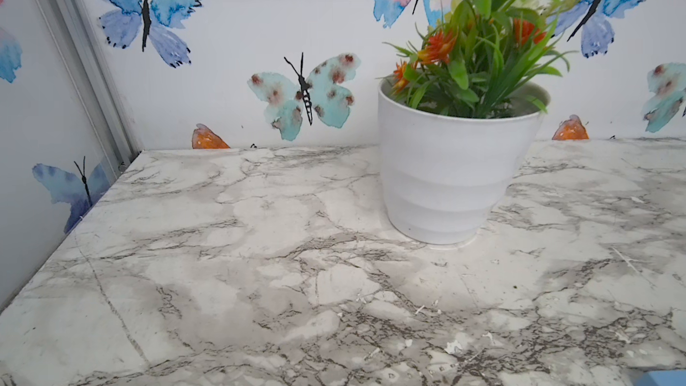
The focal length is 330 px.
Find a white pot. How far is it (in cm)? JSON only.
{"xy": [451, 160], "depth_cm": 23.2}
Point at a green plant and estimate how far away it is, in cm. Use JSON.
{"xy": [487, 49], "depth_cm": 19.9}
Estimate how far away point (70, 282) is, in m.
0.274
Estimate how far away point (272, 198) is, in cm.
36.2
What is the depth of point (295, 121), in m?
0.477
